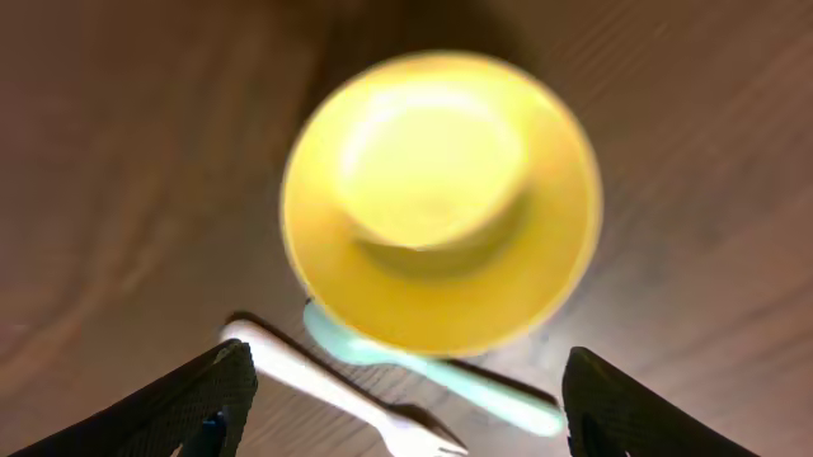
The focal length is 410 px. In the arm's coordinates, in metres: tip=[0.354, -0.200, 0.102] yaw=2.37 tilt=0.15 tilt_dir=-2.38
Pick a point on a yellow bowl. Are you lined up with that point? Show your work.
Yellow bowl: at (438, 191)
Where the gripper would land: (402, 237)
Offset right in the image ≈ 0.017 m
Offset up in the image ≈ 0.023 m
Image right, in the arm's axes = (cos(yaw), sin(yaw)) = (cos(2.37), sin(2.37)) = (-0.717, 0.697)
Image up, in the arm's axes = (-sin(yaw), cos(yaw)) = (-0.697, -0.717)
Move = offset right × image right + offset up × image up = 0.017 × (-0.717, 0.697) + 0.023 × (-0.697, -0.717) = (-0.028, -0.005) m
New position = tip + move = (0.354, -0.200) + (-0.028, -0.005) = (0.326, -0.205) m
Distance to move = √((-0.028)² + (-0.005)²) = 0.028 m
Lined up (within 0.02 m)? 0.028 ≥ 0.02, so no
